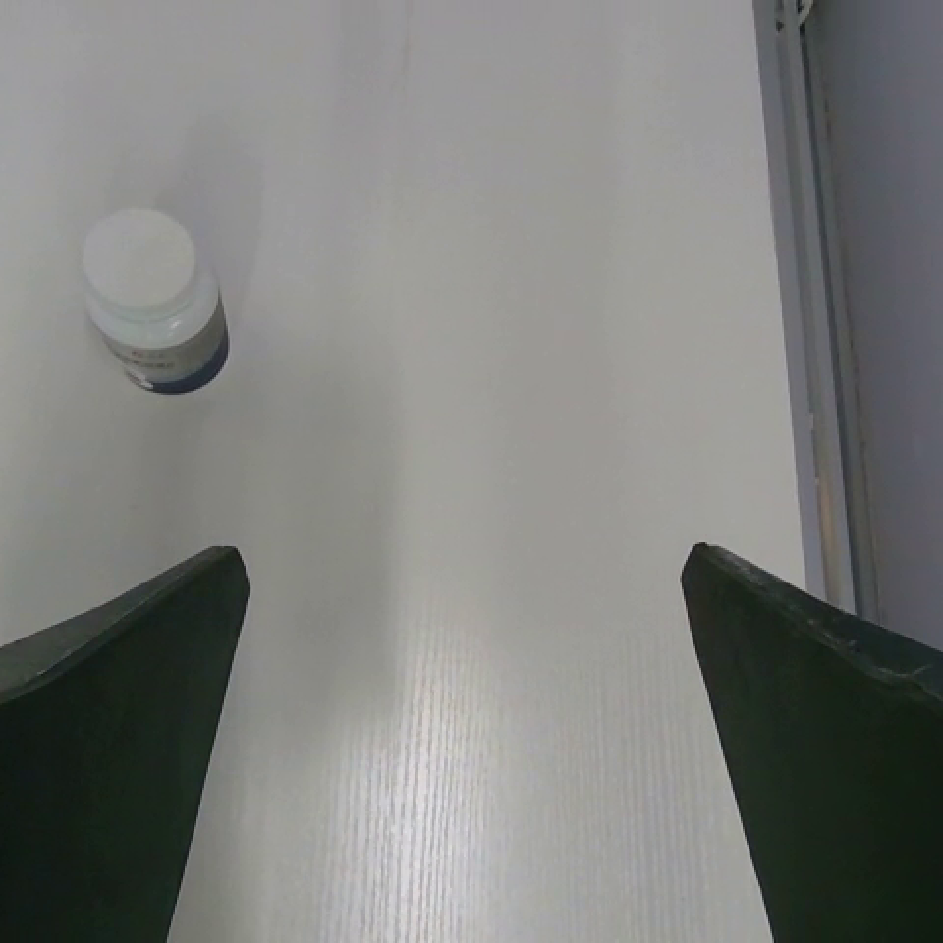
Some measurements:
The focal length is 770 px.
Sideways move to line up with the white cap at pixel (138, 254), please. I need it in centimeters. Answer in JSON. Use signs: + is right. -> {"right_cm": -11.7}
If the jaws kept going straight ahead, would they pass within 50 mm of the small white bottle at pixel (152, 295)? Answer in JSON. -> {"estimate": false}
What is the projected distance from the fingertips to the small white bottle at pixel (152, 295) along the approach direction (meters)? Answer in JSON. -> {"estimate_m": 0.140}
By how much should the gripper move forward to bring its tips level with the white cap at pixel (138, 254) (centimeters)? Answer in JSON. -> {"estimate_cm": 15.3}
